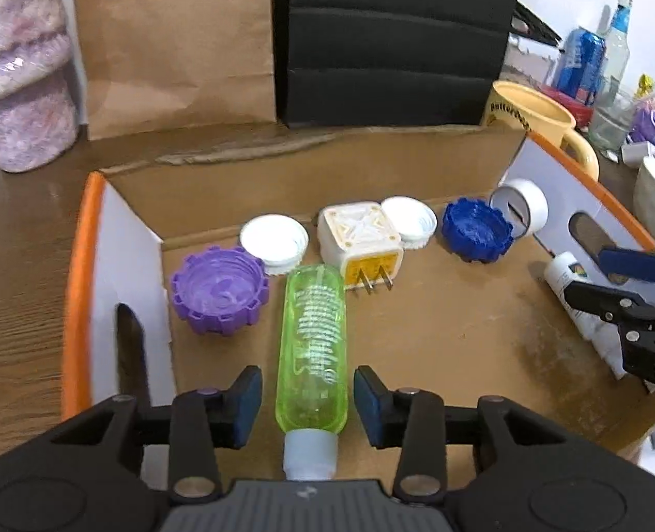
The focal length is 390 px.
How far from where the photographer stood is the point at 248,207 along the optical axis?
0.801ft

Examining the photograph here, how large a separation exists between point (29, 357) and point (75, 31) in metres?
0.359

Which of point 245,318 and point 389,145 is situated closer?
point 245,318

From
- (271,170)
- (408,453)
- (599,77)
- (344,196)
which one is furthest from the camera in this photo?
(599,77)

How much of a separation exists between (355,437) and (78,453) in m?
0.138

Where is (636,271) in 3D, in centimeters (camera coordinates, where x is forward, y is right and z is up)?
(19.5, 20.6, -0.1)

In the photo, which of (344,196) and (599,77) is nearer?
(344,196)

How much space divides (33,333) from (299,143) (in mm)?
208

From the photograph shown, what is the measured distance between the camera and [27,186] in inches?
11.53

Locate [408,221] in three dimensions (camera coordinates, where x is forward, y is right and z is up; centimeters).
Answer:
(26.0, 5.6, 3.1)

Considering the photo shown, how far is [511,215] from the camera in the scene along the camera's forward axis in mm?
272

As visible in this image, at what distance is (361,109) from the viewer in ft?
1.269

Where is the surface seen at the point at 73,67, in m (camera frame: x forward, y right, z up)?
(0.332, -0.289, 0.234)

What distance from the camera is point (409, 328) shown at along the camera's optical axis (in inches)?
8.60

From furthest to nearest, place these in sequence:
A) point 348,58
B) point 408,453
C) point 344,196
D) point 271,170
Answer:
point 348,58 → point 344,196 → point 271,170 → point 408,453

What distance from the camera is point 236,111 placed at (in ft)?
1.210

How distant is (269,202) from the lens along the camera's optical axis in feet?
0.813

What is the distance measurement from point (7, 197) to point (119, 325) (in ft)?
0.919

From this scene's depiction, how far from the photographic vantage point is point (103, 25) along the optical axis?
28.6cm

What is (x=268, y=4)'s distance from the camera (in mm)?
309

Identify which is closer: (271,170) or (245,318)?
(245,318)

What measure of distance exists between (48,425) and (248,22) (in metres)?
0.369

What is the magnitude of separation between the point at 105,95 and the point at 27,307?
0.251 m
